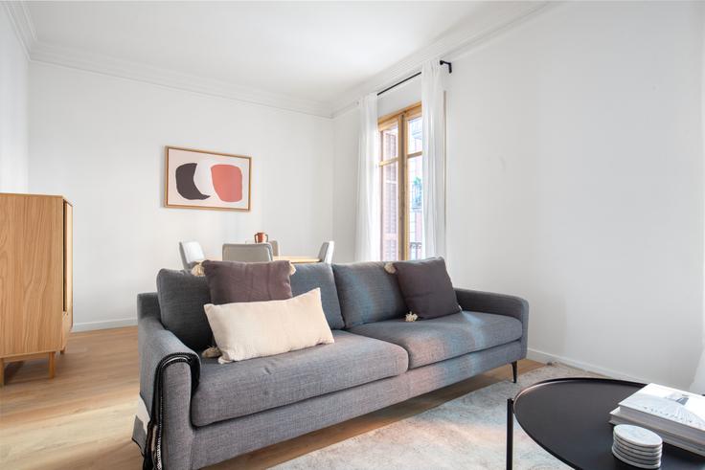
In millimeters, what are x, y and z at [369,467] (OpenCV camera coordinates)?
(68, 949, 1625)

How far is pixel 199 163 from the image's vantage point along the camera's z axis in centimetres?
469

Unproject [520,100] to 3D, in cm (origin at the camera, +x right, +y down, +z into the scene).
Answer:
(138, -110, 326)

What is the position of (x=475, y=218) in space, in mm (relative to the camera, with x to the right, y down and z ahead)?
(1114, -147, 3605)

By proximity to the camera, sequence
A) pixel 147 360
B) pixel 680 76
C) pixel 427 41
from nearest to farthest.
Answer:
1. pixel 147 360
2. pixel 680 76
3. pixel 427 41

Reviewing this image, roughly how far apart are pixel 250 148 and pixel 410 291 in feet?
10.9

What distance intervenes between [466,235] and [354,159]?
7.05 ft

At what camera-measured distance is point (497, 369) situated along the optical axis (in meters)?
2.82

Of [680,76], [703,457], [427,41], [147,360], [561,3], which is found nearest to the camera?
[703,457]

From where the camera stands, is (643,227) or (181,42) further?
(181,42)

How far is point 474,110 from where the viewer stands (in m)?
3.62

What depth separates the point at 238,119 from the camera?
197 inches

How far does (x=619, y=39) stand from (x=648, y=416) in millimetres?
2540

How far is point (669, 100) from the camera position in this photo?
7.94ft

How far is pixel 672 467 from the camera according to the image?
1.02 meters

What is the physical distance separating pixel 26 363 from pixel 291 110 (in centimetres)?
395

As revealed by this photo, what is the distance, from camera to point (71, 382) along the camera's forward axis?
262 centimetres

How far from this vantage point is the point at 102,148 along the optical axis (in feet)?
13.8

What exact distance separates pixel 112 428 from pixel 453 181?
319cm

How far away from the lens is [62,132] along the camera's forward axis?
13.2ft

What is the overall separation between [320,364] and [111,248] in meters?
3.54

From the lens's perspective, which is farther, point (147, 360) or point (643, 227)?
point (643, 227)

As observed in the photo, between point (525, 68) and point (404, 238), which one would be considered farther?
point (404, 238)
